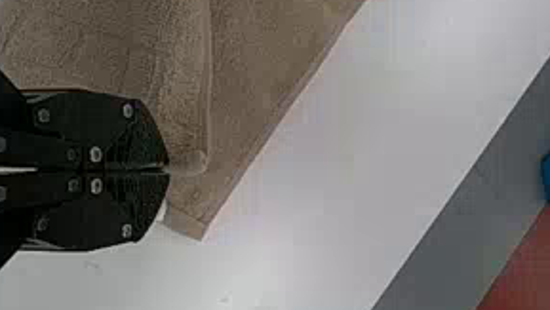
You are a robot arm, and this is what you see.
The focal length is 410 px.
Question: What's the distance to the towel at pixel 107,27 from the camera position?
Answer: Its depth is about 25.9 cm.

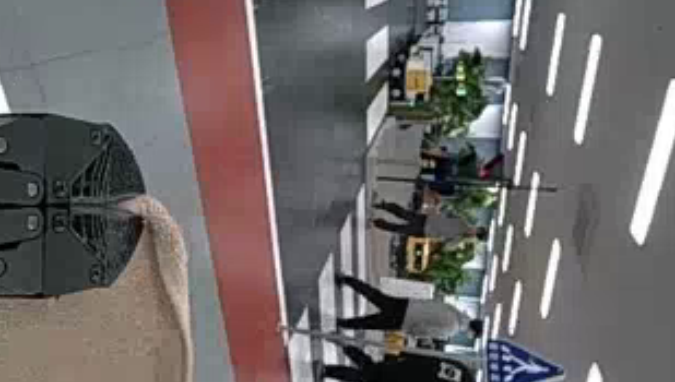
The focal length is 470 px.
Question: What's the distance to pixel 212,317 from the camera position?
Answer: Its depth is about 261.1 cm.

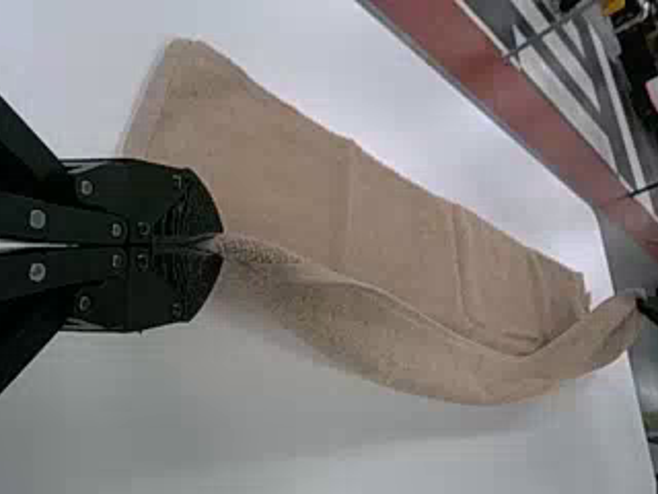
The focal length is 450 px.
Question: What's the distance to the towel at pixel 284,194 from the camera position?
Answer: Its depth is about 40.4 cm.

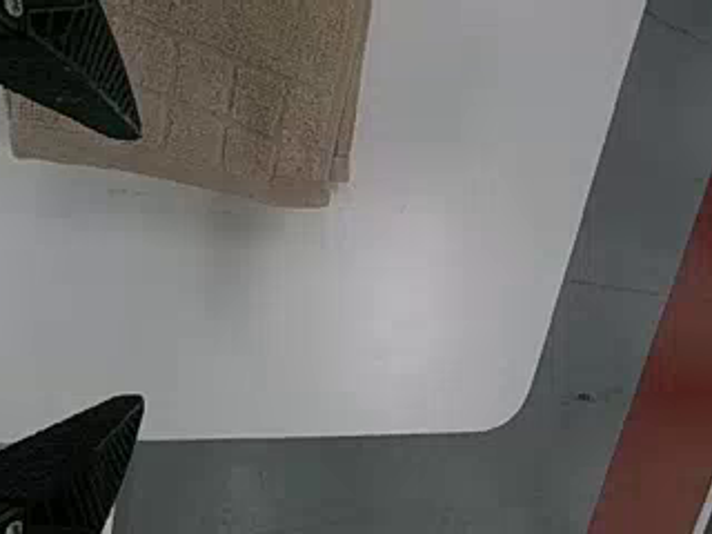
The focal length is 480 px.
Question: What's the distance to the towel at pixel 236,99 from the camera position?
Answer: Its depth is about 24.2 cm.

